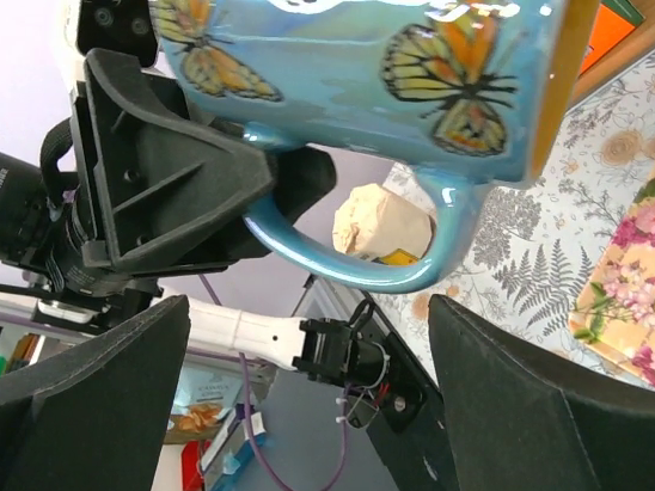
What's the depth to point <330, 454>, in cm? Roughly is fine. About 72 centimeters
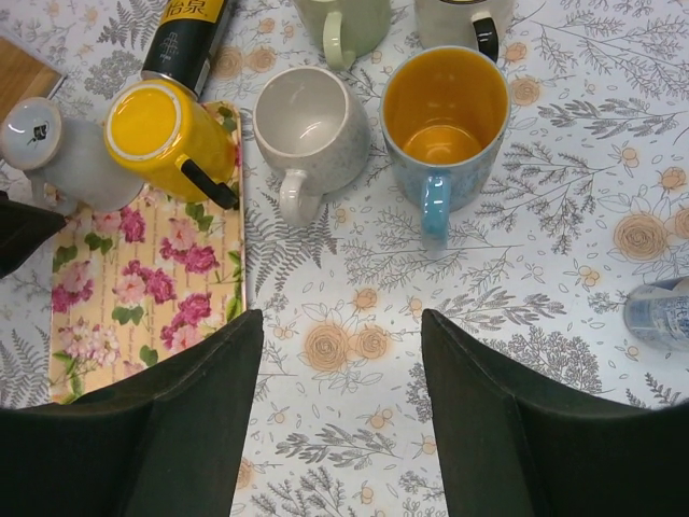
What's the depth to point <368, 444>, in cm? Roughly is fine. About 36 centimeters
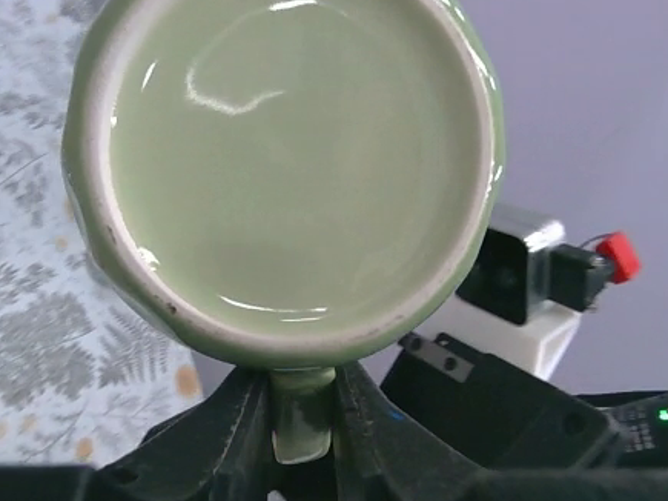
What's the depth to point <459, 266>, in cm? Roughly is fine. About 11 centimeters
